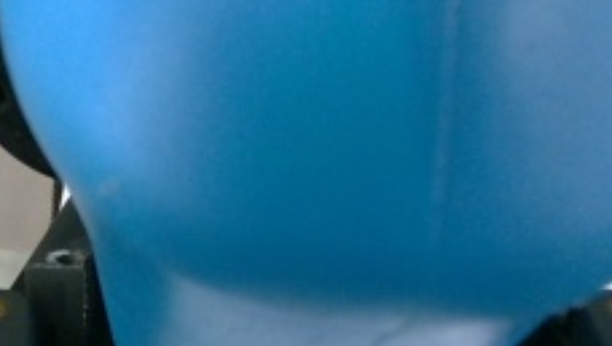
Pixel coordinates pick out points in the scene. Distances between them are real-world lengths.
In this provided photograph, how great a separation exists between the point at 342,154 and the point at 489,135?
1.0cm

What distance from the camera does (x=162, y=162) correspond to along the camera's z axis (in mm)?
42

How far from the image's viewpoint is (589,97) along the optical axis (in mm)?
44

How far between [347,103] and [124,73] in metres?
0.016

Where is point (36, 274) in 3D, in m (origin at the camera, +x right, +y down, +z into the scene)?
(-0.037, 0.014, 0.075)

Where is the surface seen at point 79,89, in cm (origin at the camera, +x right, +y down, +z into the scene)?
(-1.7, -0.6, 4.1)

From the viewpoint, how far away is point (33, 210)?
39.24 inches

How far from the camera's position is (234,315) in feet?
0.168

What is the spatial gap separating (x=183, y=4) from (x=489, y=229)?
0.028m

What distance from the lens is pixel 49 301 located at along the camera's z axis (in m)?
0.074

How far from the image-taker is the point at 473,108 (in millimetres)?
42

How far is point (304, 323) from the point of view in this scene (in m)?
0.051

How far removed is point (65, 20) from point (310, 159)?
21mm

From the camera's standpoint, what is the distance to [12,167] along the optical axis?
1.050m

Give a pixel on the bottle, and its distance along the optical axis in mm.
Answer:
(374, 68), 40 mm
